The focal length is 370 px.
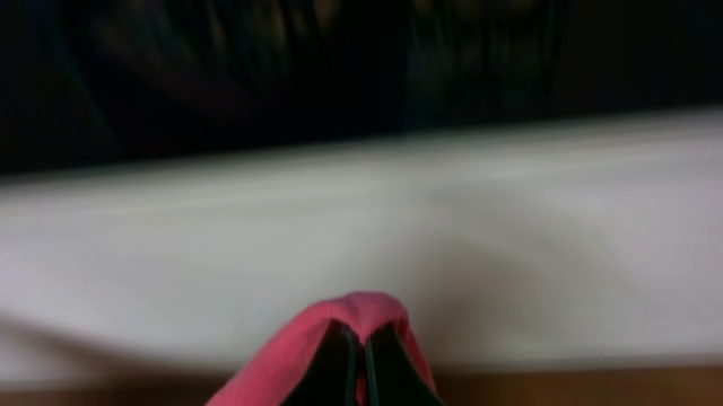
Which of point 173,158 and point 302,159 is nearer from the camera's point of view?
point 302,159

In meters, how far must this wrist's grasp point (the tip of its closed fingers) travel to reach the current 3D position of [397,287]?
0.359

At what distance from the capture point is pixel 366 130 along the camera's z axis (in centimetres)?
37.7

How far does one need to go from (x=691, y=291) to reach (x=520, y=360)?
0.779 ft

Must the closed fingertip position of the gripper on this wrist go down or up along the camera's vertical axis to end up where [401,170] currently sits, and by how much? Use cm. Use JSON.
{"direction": "up", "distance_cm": 6.4}

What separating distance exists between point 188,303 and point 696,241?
59.5 centimetres

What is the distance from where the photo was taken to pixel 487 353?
54.5 cm

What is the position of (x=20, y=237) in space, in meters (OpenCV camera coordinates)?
(-0.373, 0.040, 0.402)

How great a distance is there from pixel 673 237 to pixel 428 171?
0.912ft

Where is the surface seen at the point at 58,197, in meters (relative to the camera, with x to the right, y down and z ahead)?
(-0.323, -0.004, 0.391)

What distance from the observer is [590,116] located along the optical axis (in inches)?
13.55

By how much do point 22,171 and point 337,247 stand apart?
0.360 m

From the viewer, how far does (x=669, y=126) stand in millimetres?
323

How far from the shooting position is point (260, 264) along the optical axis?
16.59 inches

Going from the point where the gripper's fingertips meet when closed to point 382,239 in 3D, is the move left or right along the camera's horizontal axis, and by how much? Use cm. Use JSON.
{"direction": "right", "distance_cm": 2.6}

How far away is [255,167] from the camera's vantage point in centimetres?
37.4

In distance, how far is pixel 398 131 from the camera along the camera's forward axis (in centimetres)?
37.7

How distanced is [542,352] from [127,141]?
2.033 feet

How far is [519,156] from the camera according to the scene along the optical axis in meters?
0.337

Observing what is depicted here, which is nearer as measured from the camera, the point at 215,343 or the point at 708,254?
the point at 708,254

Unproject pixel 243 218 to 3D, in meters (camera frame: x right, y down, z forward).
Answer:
(-0.117, 0.017, 0.375)

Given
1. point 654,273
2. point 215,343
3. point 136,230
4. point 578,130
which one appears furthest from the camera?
point 215,343

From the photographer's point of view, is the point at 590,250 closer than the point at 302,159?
No

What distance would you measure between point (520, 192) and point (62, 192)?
0.477m

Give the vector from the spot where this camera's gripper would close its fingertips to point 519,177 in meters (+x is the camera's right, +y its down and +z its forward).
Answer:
(0.149, -0.057, 0.244)

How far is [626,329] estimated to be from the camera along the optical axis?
501 mm

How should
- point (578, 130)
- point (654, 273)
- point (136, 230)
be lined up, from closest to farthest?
point (578, 130) → point (136, 230) → point (654, 273)
